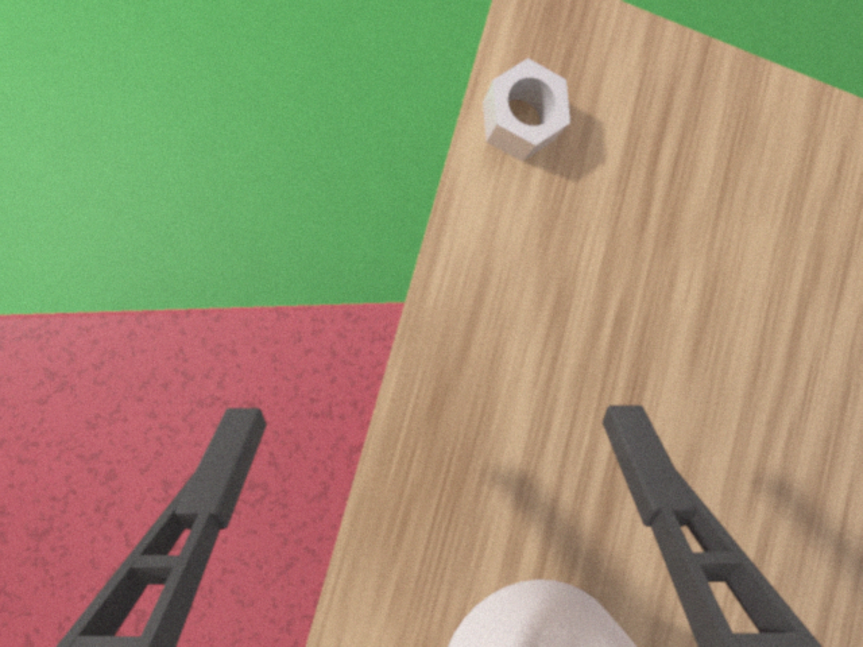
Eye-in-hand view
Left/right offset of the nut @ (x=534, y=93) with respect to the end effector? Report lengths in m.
0.045 m right
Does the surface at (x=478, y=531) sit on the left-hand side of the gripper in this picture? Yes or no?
No
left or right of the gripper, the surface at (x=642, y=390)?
Right
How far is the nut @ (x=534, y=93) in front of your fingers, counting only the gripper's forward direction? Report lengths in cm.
Approximately 13.4 cm
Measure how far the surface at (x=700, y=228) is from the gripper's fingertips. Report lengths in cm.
Approximately 17.2 cm
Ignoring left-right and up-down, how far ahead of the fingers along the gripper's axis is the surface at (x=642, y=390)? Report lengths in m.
Approximately 0.062 m
